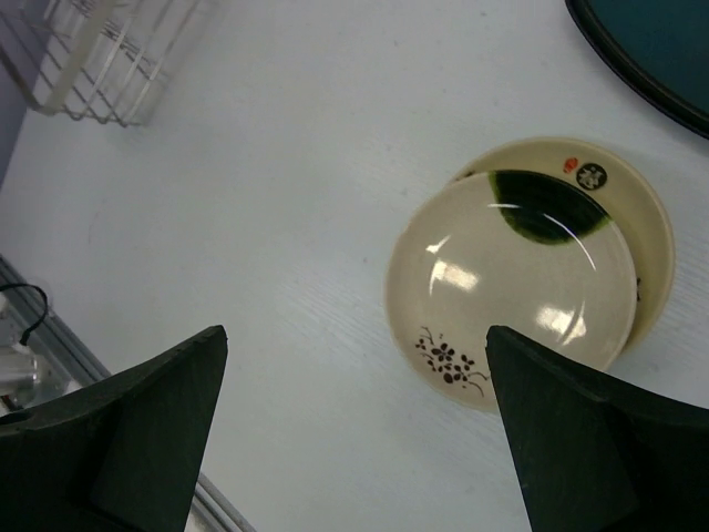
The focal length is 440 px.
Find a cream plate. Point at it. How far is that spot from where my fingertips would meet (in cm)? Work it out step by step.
Where the fingertips would meet: at (354, 337), depth: about 14.9 cm
Cream plate: at (513, 248), depth: about 28.3 cm
Forward = object depth - fingertip depth = 28.3 - 14.9 = 13.4 cm
Right of the fingertips: about 10.2 cm
Down from the fingertips: about -3.6 cm
Total distance = sqrt(forward^2 + right^2 + down^2) = sqrt(13.4^2 + 10.2^2 + (-3.6)^2) = 17.2 cm
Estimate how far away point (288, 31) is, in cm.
42.4
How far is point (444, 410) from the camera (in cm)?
32.0
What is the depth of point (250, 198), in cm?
42.7
